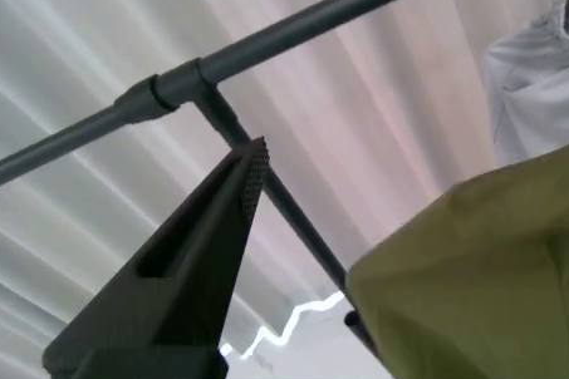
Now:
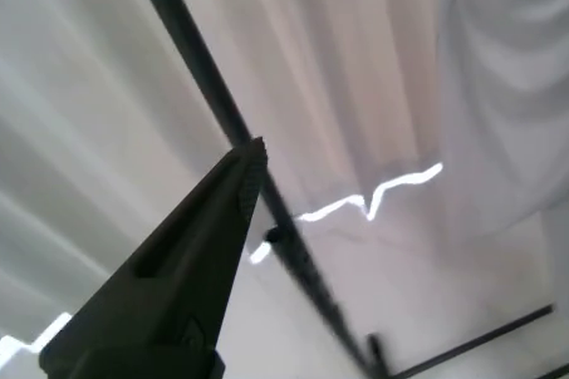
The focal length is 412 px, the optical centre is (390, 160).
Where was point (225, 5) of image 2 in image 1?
[336, 91]
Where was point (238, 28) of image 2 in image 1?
[347, 108]
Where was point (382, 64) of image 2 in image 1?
[481, 125]
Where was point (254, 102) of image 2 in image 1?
[365, 167]
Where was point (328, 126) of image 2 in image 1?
[432, 185]
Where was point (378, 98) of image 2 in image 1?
[480, 156]
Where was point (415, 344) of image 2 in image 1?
out of view
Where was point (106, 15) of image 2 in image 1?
[248, 112]
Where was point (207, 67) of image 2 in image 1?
[285, 204]
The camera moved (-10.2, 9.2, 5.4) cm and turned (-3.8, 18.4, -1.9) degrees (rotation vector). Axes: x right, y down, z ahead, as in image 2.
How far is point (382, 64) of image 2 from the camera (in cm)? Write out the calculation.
Match in image 1: (481, 125)
Lens distortion: small
Without the rotation = (481, 125) rotated by (3.8, -18.4, 1.9) degrees = (349, 99)
Shift in y = 99 - 64 = 35 px
Pixels from centre = 99 - 160 = -61 px
Depth = (focal length * move down - pixels from centre * move ahead) / shift = (412 * 9.2 - (-61) * 5.4) / 35 = (3790.4 - (-329.4)) / 35 = 4119.8 / 35 = 117.7 cm
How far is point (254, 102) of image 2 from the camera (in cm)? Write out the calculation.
Match in image 1: (365, 167)
Lens distortion: small
Without the rotation = (365, 167) rotated by (3.8, -18.4, 1.9) degrees = (225, 136)
Shift in y = 136 - 102 = 34 px
Pixels from centre = 136 - 160 = -24 px
Depth = (focal length * move down - pixels from centre * move ahead) / shift = (412 * 9.2 - (-24) * 5.4) / 34 = (3790.4 - (-129.6)) / 34 = 3920 / 34 = 115.3 cm
